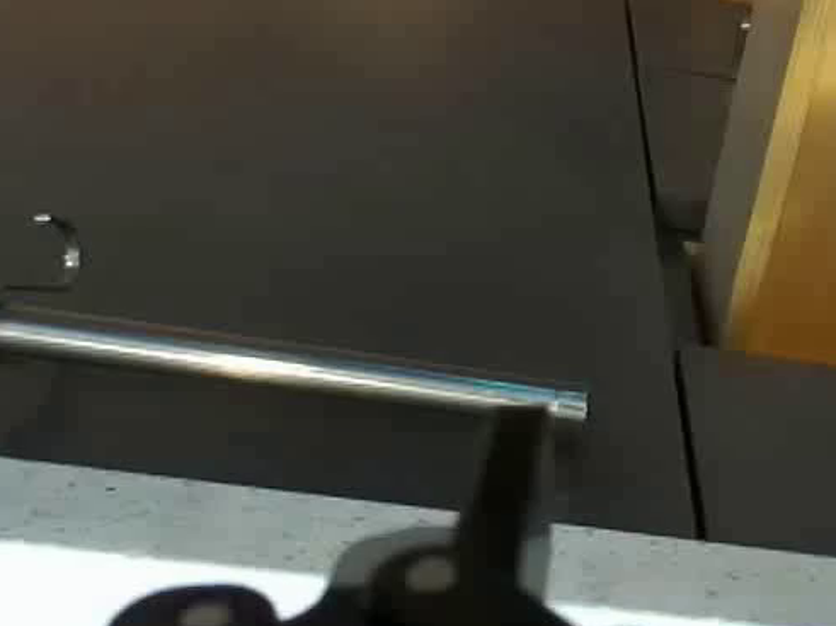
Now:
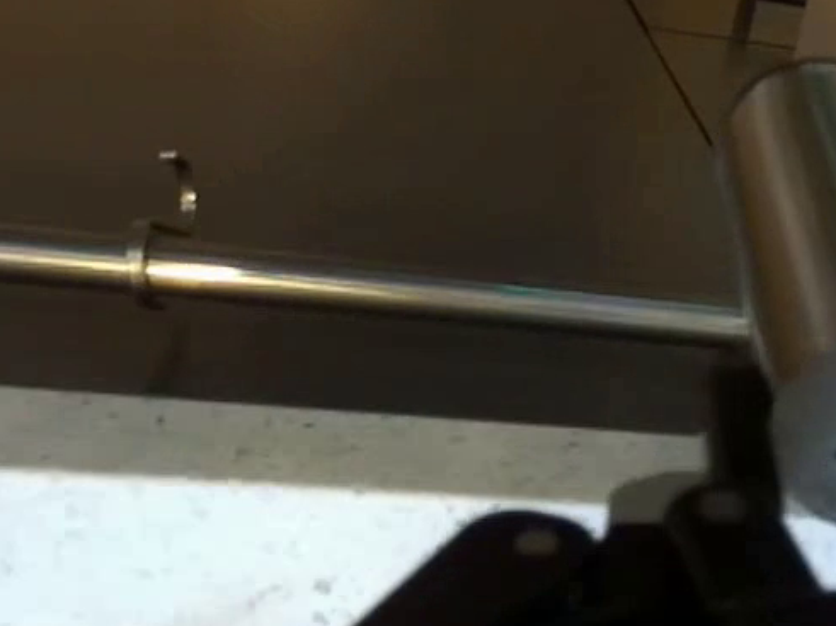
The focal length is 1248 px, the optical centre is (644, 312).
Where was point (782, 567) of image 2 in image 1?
on the gripper
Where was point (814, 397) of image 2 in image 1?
moved
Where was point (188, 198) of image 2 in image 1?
[71, 257]
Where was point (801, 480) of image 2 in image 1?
moved
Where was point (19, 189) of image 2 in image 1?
out of view
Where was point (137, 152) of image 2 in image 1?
[72, 192]
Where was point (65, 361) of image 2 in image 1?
out of view
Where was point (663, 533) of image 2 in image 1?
on the gripper
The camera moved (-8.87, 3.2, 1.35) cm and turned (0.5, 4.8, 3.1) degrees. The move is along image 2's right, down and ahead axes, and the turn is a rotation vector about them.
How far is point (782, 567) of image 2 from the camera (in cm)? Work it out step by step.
Match in image 1: it moves with the camera, so can't triangulate
Depth ≈ 11.4 cm
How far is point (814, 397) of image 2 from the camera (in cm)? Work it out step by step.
Match in image 1: it moved, so can't triangulate
Depth ≈ 14.9 cm
